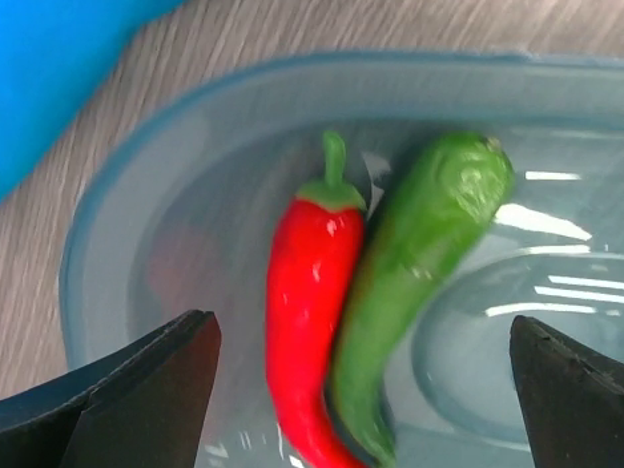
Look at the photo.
### gripper pushed 6.9 centimeters where it points... still short of the green vegetable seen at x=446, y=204?
a. Yes b. No
b.

### gripper pushed 5 centimeters where it points... still short of the red chili seen at x=318, y=232?
a. No b. Yes
a.

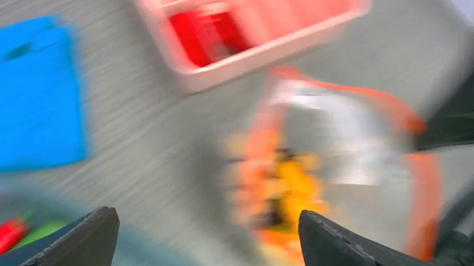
### gripper pushed 20 centimeters where it points... still short of the red chili seen at x=12, y=230?
a. Yes b. No
b.

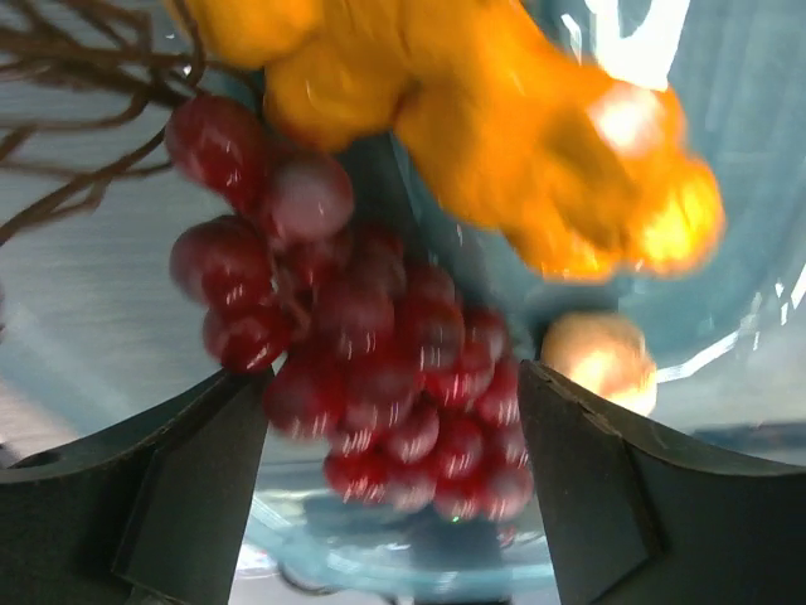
### gripper pushed 4 centimeters where it points... still short of the beige garlic bulb?
a. No b. Yes
a.

